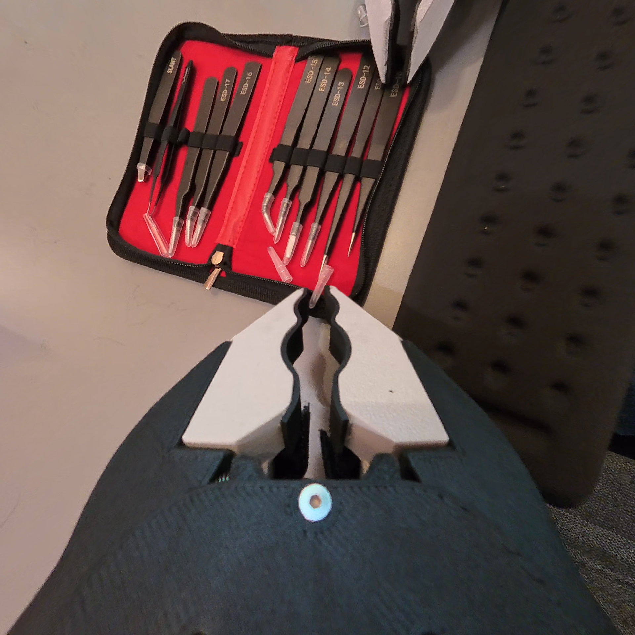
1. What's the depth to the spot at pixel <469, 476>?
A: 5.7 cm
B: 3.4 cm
A
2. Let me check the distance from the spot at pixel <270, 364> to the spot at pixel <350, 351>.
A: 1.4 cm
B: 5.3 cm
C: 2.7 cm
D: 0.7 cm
C
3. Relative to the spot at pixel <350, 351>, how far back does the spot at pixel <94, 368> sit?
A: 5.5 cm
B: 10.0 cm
B
